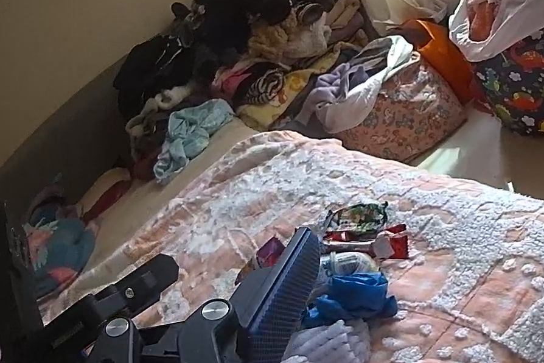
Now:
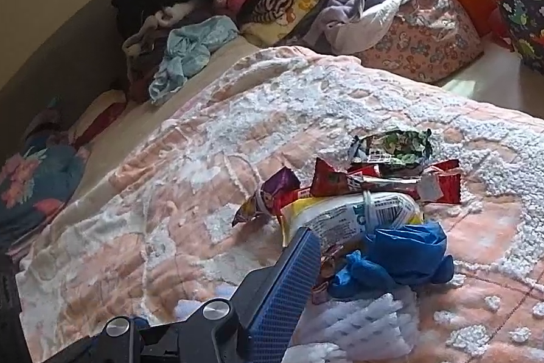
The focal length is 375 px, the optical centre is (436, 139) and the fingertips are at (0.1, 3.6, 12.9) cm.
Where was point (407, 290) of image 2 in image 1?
[360, 321]
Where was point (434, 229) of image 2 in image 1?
[376, 276]
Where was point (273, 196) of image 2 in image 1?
[266, 260]
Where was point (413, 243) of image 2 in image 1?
[357, 284]
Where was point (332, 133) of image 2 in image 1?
[313, 209]
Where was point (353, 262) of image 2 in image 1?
[319, 301]
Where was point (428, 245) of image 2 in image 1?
[370, 286]
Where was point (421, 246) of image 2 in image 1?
[363, 286]
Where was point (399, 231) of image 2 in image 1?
[349, 277]
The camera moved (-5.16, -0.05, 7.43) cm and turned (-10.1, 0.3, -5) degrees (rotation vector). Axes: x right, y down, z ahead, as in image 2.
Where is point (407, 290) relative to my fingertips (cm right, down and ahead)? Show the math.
Match in image 1: (360, 321)
Lens distortion: too large to triangulate
Depth by eye: about 19.2 cm
Right of the camera: about -1.6 cm
Down from the camera: about 8.2 cm
From the fingertips = (right, down, depth) - fingertips = (-1.6, 8.2, 19.2) - (0.1, 3.6, 12.9) = (-1.7, 4.6, 6.3) cm
Between the fingers? no
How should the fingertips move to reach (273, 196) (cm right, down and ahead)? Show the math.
Match in image 1: (266, 260)
Lens distortion: too large to triangulate
Depth by eye: about 29.1 cm
Right of the camera: about -13.7 cm
Down from the camera: about 4.8 cm
From the fingertips = (right, down, depth) - fingertips = (-13.7, 4.8, 29.1) - (0.1, 3.6, 12.9) = (-13.8, 1.2, 16.2) cm
Between the fingers? no
